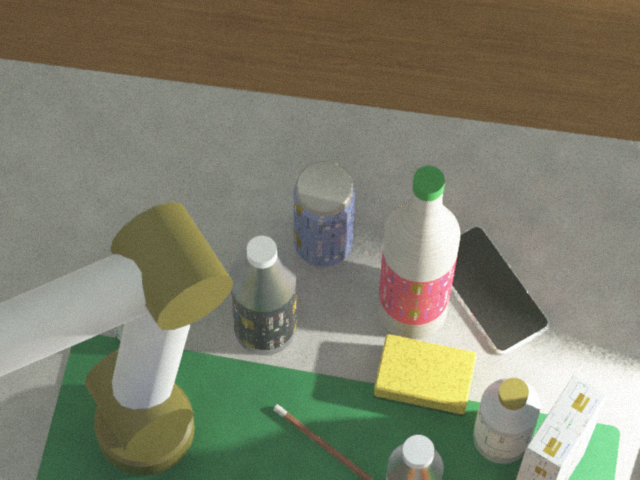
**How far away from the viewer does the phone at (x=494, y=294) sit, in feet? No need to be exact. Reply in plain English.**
The photo places the phone at (x=494, y=294) at a depth of 7 ft.

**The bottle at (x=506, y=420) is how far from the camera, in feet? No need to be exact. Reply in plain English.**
The depth of the bottle at (x=506, y=420) is 6 ft.

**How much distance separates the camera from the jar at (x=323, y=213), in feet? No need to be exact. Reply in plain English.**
The depth of the jar at (x=323, y=213) is 6 ft.

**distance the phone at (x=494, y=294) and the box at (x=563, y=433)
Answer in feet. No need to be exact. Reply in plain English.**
Measured point to point, the phone at (x=494, y=294) and the box at (x=563, y=433) are 1 ft apart.

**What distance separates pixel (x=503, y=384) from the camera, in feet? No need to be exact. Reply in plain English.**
The depth at pixel (x=503, y=384) is 6 ft.

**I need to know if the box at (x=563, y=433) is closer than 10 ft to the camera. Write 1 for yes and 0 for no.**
1

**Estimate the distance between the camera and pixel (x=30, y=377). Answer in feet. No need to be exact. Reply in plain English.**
In camera coordinates, pixel (x=30, y=377) has a depth of 7 ft.

